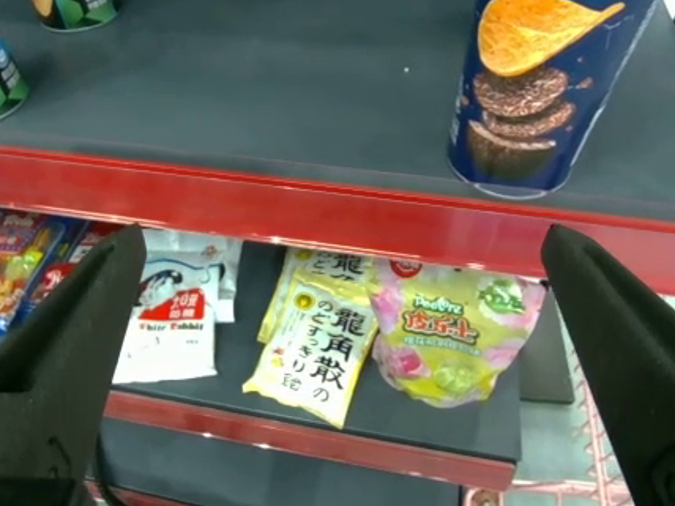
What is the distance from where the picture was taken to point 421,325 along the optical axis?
55.3 centimetres

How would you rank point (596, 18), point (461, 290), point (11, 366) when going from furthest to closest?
point (461, 290)
point (596, 18)
point (11, 366)

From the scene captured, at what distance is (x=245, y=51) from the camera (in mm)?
357

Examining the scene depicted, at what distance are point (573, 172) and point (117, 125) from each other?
253 millimetres

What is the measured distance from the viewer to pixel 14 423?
69mm

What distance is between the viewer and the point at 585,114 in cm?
22.6

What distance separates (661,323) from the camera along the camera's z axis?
0.09 metres

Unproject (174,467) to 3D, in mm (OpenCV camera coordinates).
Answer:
(-233, 306, 716)

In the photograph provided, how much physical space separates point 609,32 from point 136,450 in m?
0.77

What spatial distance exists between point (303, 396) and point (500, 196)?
40.6 cm

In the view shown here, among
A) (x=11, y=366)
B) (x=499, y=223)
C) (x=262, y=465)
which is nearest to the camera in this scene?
(x=11, y=366)

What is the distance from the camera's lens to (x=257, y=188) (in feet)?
0.89

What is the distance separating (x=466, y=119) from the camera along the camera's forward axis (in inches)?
9.60

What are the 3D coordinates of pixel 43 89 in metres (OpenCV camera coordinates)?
(-0.194, -0.108, 0.327)

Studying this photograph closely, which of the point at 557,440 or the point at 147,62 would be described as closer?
the point at 147,62

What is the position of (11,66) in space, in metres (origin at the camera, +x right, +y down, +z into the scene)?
(-0.204, -0.117, 0.309)

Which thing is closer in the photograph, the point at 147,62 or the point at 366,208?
the point at 366,208

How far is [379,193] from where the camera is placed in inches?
10.55

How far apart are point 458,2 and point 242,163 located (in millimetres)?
241

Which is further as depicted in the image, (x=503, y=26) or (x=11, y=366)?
(x=503, y=26)

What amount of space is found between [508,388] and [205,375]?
0.36 metres

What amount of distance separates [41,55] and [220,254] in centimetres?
39.6

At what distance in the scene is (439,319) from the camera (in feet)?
1.79
